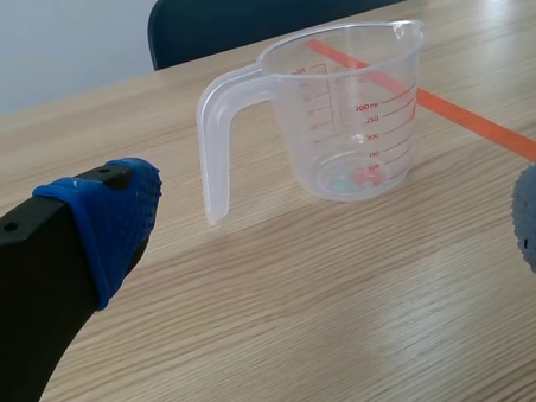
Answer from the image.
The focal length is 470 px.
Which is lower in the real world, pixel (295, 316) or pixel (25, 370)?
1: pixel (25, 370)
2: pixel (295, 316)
2: pixel (295, 316)
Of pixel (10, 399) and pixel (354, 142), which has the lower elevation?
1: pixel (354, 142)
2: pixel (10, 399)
1: pixel (354, 142)
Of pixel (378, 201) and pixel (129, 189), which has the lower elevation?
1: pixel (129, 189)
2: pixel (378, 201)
2: pixel (378, 201)
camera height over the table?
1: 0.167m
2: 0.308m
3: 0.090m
1: 0.167m
